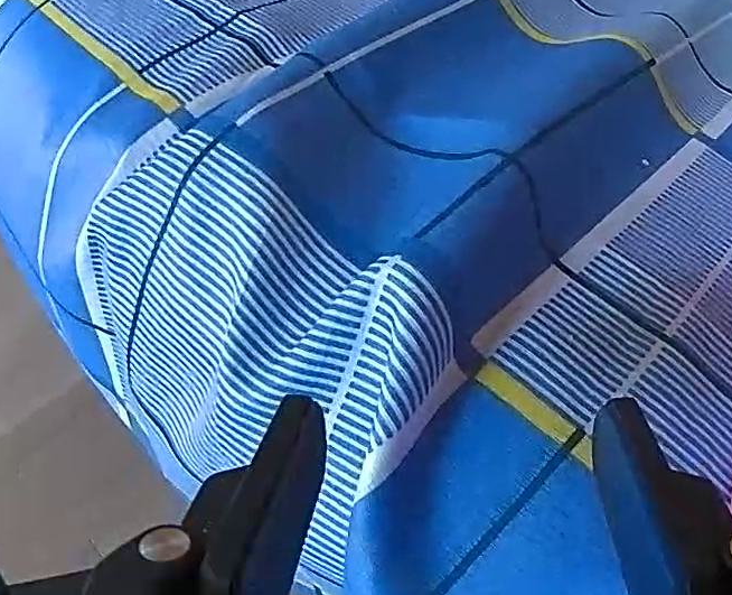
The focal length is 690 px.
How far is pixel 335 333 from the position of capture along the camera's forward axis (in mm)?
183

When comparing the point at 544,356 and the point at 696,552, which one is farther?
the point at 544,356

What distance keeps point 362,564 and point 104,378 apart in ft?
0.541

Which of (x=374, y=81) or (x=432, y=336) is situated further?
(x=374, y=81)

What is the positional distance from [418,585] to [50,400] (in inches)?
26.93

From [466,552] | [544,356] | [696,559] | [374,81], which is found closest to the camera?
[696,559]

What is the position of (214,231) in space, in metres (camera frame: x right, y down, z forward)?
(-0.047, -0.020, 0.210)

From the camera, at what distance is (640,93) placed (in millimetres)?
248

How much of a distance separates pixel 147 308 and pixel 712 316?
0.609ft

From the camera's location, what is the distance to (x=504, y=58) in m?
0.271

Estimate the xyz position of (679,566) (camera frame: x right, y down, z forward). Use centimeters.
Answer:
(3.7, 3.4, 7.3)

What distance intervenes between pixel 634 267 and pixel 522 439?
2.91 inches

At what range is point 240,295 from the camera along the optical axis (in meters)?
0.199

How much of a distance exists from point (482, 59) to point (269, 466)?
0.715 feet

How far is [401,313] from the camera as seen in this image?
174 mm

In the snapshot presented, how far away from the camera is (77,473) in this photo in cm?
68.5

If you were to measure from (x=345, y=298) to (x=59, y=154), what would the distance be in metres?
0.148

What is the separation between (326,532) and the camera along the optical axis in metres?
0.175

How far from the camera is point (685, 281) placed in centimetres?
20.6

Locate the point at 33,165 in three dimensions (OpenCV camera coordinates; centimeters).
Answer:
(-14.4, -5.3, 26.7)

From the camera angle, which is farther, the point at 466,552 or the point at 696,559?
the point at 466,552

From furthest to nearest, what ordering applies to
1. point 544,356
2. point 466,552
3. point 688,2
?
1. point 688,2
2. point 544,356
3. point 466,552

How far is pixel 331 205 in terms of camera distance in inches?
8.44
